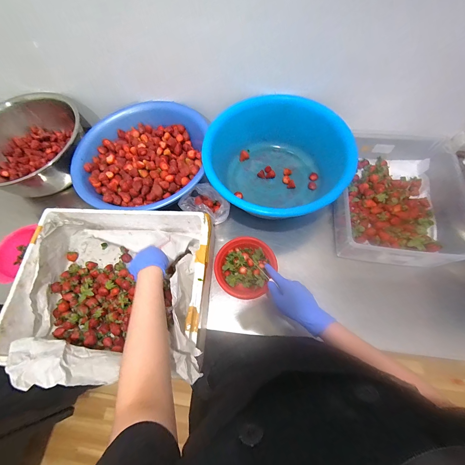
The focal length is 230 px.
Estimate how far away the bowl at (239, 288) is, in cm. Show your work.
Opposite edges: (213, 268), (277, 268)
Actual span ~ 17.3 cm
Apparent span = 277 - 213 = 64 px
Depth = focal length * actual span / apparent span = 230 * 17.3 / 64 = 62.2 cm
